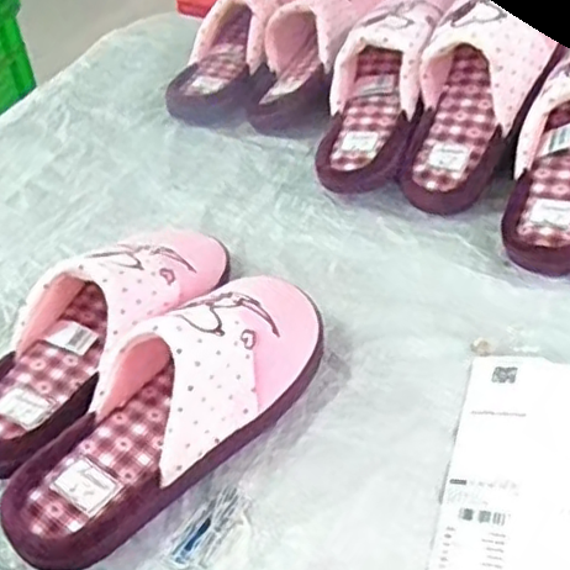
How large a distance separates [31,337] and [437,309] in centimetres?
29.1

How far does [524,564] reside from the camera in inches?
15.68

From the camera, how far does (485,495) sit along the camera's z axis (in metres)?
0.433

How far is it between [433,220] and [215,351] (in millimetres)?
274

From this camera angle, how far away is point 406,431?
47.8 cm

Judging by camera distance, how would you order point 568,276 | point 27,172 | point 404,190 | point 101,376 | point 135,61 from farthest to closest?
point 135,61
point 27,172
point 404,190
point 568,276
point 101,376

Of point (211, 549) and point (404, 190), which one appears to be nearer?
point (211, 549)

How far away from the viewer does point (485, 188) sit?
0.640 metres

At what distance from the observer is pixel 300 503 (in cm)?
44.0

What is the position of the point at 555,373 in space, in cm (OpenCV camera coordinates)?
(17.8, 5.8, 49.9)

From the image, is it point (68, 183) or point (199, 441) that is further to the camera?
point (68, 183)

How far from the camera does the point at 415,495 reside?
444 millimetres

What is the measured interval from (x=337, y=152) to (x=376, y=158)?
1.39 inches

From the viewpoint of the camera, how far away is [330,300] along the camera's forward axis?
57.1 cm

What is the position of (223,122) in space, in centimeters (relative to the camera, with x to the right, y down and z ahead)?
(-6.1, -16.1, 74.0)

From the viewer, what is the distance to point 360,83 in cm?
69.1

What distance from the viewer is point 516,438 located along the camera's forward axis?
46.0 centimetres

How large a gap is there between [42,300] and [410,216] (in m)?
0.312

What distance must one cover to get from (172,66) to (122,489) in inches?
21.62

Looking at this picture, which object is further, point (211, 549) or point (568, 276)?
point (568, 276)

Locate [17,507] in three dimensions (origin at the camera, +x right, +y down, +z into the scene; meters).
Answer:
(-0.152, 0.126, 0.421)

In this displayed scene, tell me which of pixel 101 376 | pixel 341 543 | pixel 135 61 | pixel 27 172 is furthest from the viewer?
pixel 135 61

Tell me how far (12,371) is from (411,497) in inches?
10.68
